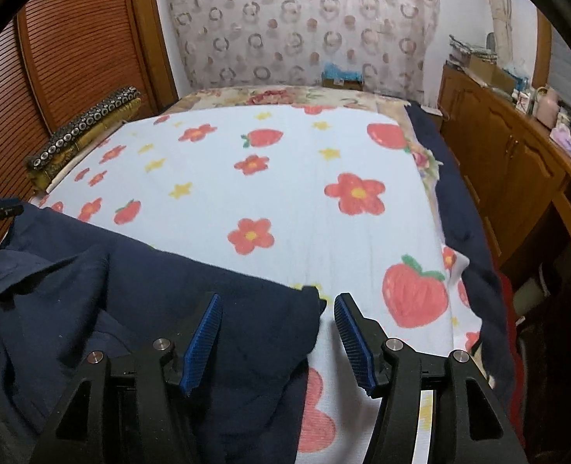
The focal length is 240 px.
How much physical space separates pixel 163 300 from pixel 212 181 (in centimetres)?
14.9

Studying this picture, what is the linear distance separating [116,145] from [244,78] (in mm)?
1843

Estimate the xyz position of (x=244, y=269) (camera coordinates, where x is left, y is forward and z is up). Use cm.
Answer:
(2.9, 17.1, -2.7)

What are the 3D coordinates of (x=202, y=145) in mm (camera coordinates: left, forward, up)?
(112, 301, 118)

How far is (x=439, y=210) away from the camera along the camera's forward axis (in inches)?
21.04

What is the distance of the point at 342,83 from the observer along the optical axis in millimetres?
1477

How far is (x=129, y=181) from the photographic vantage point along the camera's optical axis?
0.258m

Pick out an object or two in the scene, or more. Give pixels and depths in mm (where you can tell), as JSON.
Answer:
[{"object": "white flower-and-strawberry sheet", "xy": [299, 165], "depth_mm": 252}, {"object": "wooden dresser", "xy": [513, 158]}]

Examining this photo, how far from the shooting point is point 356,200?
0.213m

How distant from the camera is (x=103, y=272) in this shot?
0.133 metres

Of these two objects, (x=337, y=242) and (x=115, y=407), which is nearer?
(x=115, y=407)

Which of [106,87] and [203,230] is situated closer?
[203,230]

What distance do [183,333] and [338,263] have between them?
121 mm

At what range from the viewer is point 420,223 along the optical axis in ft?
0.633

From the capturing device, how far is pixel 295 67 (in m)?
1.641

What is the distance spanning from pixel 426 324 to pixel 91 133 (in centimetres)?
57.1

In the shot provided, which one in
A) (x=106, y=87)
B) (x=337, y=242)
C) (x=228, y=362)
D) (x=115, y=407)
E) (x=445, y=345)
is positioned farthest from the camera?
(x=106, y=87)

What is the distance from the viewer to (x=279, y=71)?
1.682 m
